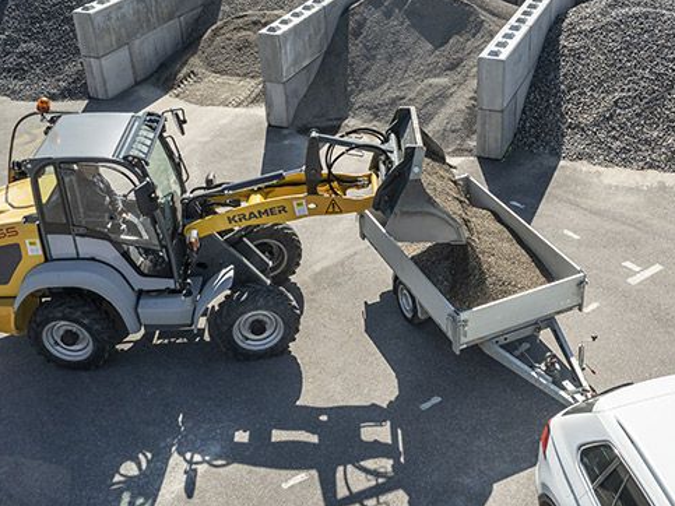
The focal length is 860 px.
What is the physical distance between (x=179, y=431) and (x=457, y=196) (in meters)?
4.04

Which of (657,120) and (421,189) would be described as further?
(657,120)

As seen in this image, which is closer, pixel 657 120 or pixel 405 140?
pixel 405 140

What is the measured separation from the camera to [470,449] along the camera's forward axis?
8400mm

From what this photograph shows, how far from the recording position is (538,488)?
710 centimetres

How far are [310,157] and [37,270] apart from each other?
3126mm

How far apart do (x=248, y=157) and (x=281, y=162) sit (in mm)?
625

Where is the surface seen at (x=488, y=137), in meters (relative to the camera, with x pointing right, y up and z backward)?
(2.41, 1.84, -13.71)

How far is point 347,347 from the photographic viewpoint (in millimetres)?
9931

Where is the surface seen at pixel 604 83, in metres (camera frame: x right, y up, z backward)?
(4.46, 2.84, -14.33)

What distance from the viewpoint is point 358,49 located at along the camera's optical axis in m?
16.1

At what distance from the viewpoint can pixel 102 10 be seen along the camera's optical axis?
16.4 metres

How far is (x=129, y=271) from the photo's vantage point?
931 cm

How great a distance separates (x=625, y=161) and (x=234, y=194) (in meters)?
6.69

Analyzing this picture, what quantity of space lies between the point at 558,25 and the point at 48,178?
406 inches

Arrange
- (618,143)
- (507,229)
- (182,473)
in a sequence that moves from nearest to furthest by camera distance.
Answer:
1. (182,473)
2. (507,229)
3. (618,143)

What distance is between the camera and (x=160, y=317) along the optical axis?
9.32 metres

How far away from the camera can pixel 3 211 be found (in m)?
9.48

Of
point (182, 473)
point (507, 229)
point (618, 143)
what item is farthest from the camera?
point (618, 143)

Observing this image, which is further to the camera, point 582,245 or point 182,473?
point 582,245

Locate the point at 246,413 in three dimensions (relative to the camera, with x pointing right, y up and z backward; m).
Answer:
(-0.95, -1.67, -9.06)

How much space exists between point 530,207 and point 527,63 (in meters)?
3.25

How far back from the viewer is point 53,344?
9.59 m
